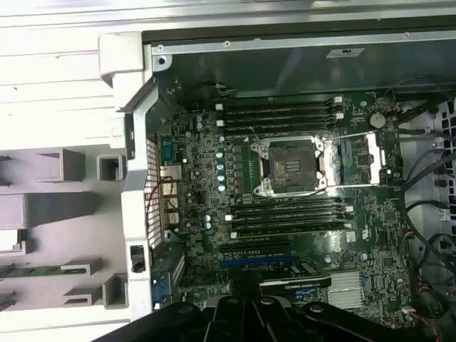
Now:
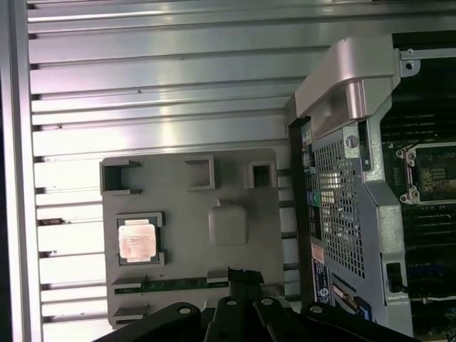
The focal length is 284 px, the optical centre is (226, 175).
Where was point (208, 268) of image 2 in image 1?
[71, 257]
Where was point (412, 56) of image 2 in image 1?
[163, 52]
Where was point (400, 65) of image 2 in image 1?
[153, 60]
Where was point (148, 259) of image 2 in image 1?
[11, 247]
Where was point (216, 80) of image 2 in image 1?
[84, 78]
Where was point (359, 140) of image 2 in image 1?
[125, 131]
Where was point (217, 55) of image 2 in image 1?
[86, 54]
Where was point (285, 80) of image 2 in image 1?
hidden
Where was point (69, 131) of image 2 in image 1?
out of view
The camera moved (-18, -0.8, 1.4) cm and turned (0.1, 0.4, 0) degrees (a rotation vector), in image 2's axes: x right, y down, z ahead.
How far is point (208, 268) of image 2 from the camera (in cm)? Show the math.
Match in image 1: (71, 257)
Lens distortion: small
Without the rotation = (71, 257) rotated by (-0.1, -0.4, 0) degrees = (68, 258)
Parallax in x = 68 − 208 = -140 px
Pixels from centre = 68 − 226 = -158 px
Depth = (focal length × move right − pixels from centre × move ahead) ÷ parallax = (284 × (-18) − (-158) × 1.4) ÷ (-140) = (-5112 − (-221.2)) ÷ (-140) = -4890.8 ÷ (-140) = 34.9 cm
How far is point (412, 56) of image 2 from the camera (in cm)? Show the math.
Match in image 1: (163, 52)
Lens distortion: small
Without the rotation = (163, 52) rotated by (-0.1, -0.4, 0) degrees = (161, 52)
Parallax in x = 161 − 412 = -251 px
Pixels from centre = 161 − 226 = -65 px
Depth = (focal length × move right − pixels from centre × move ahead) ÷ parallax = (284 × (-18) − (-65) × 1.4) ÷ (-251) = (-5112 − (-91)) ÷ (-251) = -5021 ÷ (-251) = 20.0 cm
